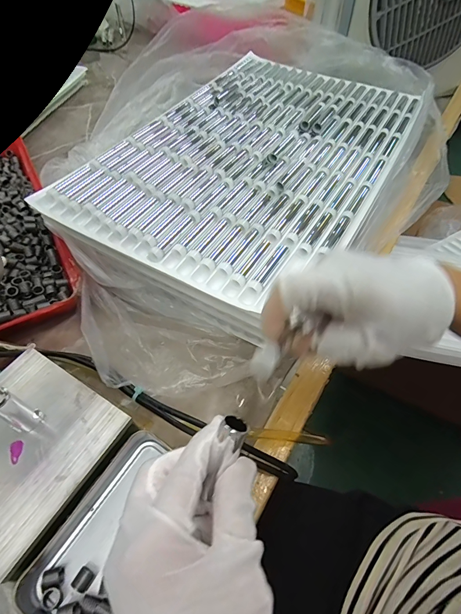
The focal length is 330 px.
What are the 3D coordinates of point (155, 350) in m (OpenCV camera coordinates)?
(-0.079, 0.045, 0.349)

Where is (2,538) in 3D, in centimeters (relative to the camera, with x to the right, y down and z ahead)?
(-15.0, 15.3, 22.0)

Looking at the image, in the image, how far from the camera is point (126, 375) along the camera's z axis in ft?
1.096

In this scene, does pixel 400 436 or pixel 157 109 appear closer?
pixel 157 109

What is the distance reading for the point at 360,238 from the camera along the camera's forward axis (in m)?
0.406

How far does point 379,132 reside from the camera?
45.4 centimetres

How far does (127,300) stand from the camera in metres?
0.388

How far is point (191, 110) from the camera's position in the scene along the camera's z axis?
0.493 meters

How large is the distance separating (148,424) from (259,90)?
1.682 feet

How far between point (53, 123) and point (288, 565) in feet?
2.636

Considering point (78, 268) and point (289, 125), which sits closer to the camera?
point (78, 268)

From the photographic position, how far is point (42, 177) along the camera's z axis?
485mm

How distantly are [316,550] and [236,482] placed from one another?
28.5 centimetres

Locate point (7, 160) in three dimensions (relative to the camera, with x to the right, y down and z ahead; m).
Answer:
(-0.357, -0.235, 0.536)

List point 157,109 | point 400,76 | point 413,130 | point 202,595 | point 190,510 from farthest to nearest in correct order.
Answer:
1. point 157,109
2. point 400,76
3. point 413,130
4. point 190,510
5. point 202,595

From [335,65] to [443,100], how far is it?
0.954ft

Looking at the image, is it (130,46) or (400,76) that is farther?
(130,46)

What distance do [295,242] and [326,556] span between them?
1.154 ft

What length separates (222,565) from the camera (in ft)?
0.489

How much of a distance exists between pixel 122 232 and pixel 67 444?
0.659 feet

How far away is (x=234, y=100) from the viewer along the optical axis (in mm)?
516

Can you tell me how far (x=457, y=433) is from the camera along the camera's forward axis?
2.874ft

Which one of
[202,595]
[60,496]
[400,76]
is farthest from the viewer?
[400,76]
